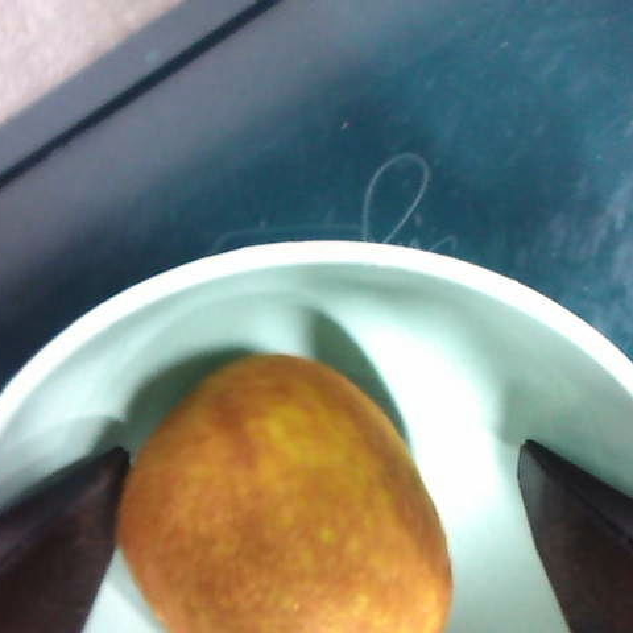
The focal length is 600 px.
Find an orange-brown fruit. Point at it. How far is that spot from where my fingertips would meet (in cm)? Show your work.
Where the fingertips would meet: at (332, 461), depth ~ 12.3 cm
Orange-brown fruit: at (285, 501), depth ~ 10.3 cm
Ahead = object depth - fingertip depth = 10.3 - 12.3 = -2.0 cm
Right of the fingertips ~ -0.8 cm
Down from the fingertips ~ 0.2 cm
Straight-line distance = sqrt(ahead**2 + right**2 + down**2) = sqrt((-2.0)**2 + (-0.8)**2 + 0.2**2) = 2.2 cm
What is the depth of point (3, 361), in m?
0.15
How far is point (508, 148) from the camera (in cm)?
15.2
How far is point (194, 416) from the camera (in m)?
0.12
